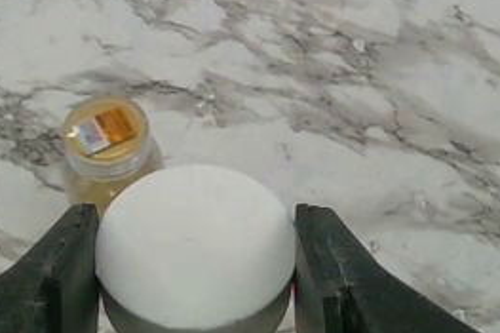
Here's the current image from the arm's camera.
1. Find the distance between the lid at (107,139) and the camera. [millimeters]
That's 339 millimeters.
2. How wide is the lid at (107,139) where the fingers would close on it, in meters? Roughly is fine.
Somewhere near 0.04 meters.
